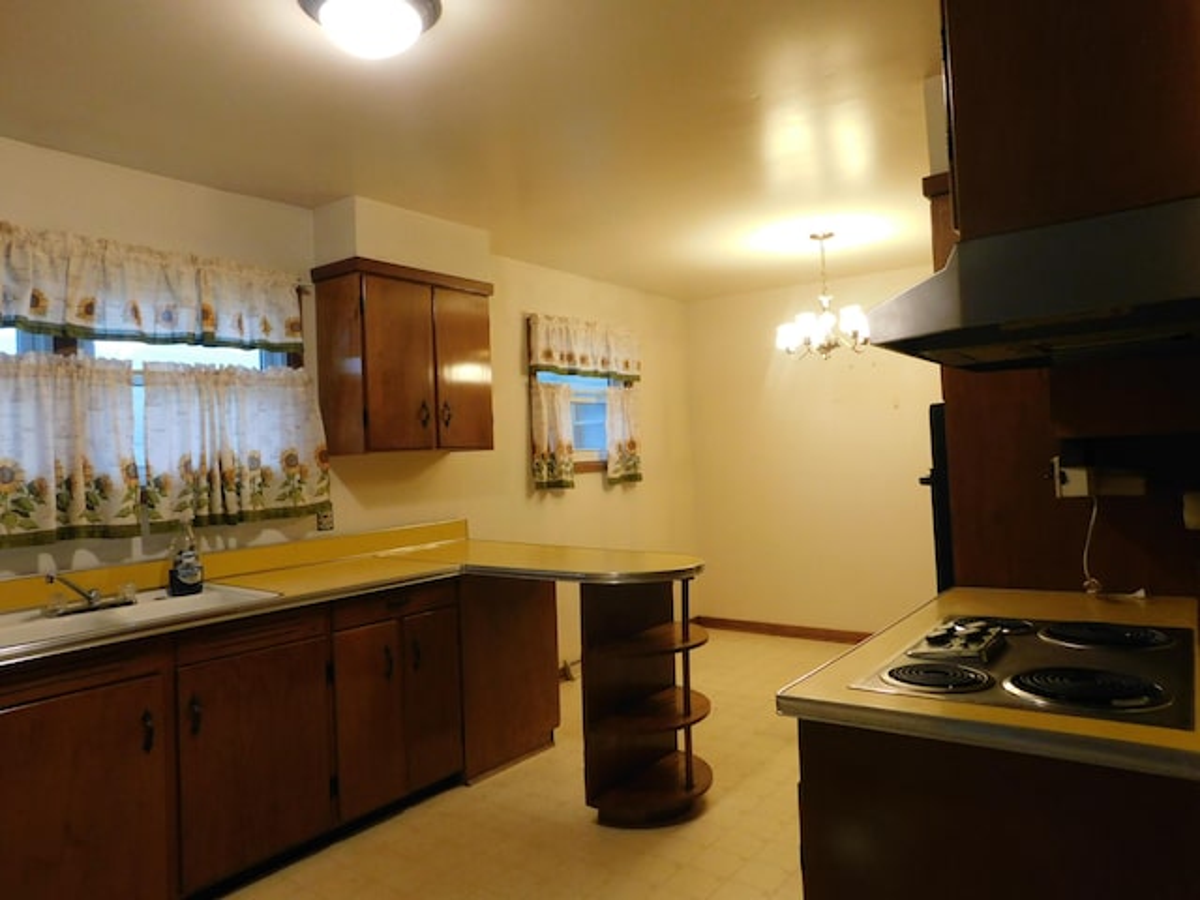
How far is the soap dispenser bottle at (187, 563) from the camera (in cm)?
279.7
